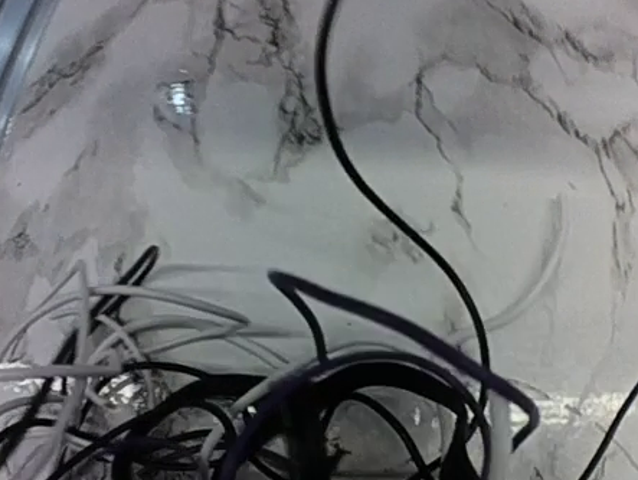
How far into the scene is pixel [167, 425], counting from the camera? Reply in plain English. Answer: Close to 121 millimetres.
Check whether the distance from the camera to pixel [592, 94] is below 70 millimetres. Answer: no
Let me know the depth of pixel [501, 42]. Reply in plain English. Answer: Pixel [501, 42] sits about 147 millimetres away.
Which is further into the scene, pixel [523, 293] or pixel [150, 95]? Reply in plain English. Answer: Pixel [150, 95] is further away.
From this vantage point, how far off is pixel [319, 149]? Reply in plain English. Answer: Roughly 141 millimetres.
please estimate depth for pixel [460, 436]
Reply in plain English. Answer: It's 105 millimetres away.
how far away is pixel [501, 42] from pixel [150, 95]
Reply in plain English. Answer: roughly 117 millimetres
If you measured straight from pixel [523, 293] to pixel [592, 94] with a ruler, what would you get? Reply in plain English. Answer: It comes to 72 millimetres.
